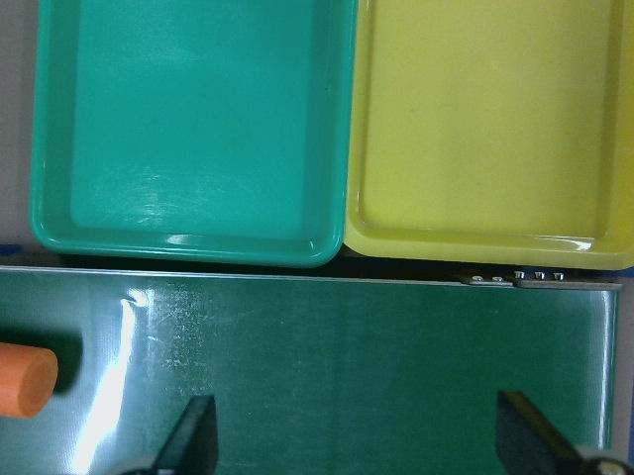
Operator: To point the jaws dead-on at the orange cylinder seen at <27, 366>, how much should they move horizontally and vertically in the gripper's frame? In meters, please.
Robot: left by 0.200; down by 0.040
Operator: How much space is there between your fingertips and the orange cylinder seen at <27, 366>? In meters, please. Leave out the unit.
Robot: 0.242
